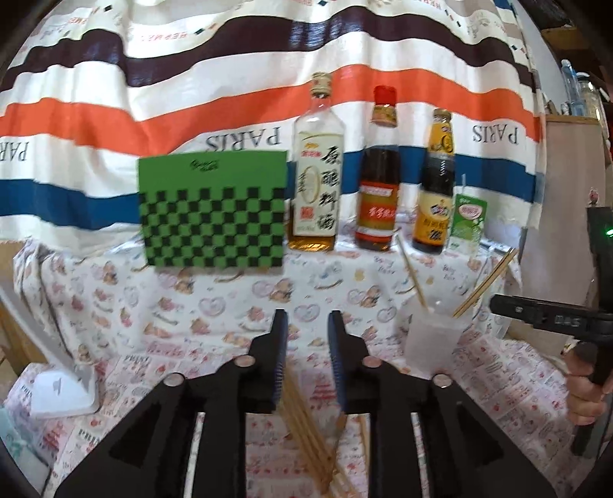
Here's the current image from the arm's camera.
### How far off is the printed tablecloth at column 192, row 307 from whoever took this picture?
Roughly 29.0 centimetres.

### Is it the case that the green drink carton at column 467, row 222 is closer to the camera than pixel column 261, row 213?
No

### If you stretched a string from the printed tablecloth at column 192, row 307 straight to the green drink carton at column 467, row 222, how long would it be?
47.1 centimetres or so.

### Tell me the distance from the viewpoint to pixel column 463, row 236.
36.1 centimetres, roughly.

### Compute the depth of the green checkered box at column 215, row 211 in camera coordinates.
23.4 centimetres from the camera.

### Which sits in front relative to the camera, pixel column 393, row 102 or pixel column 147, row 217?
Pixel column 147, row 217, by the look of it.

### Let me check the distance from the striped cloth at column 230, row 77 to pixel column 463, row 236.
approx 45.8 centimetres

